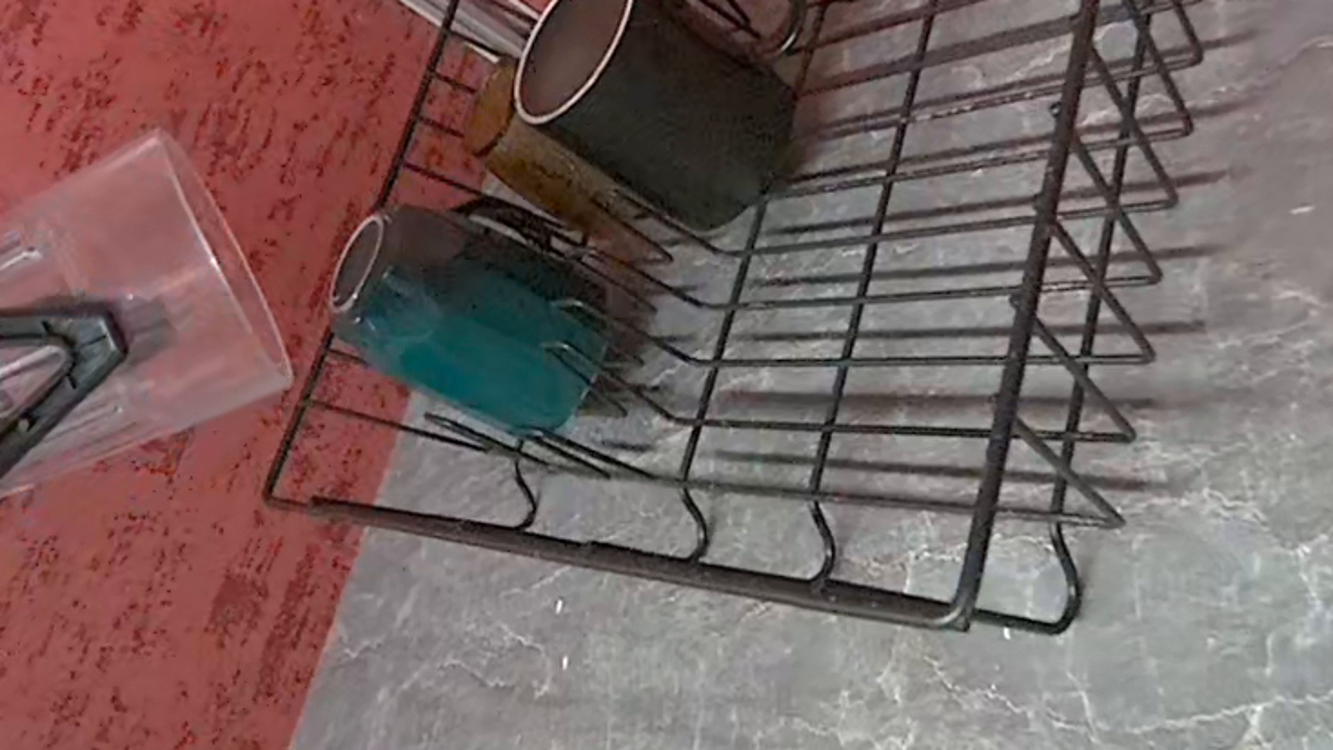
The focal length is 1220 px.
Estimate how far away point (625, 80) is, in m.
0.50
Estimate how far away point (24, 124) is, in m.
0.71
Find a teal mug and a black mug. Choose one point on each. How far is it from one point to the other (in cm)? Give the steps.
Teal mug: pixel (464, 313), depth ~ 55.7 cm
Black mug: pixel (645, 86), depth ~ 51.1 cm
Difference across the image ~ 12.5 cm
Depth difference = 55.7 - 51.1 = 4.6 cm
Total distance = sqrt(difference across the image**2 + depth difference**2) = sqrt(12.5**2 + 4.6**2) = 13.3 cm
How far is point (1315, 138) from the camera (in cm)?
40.2
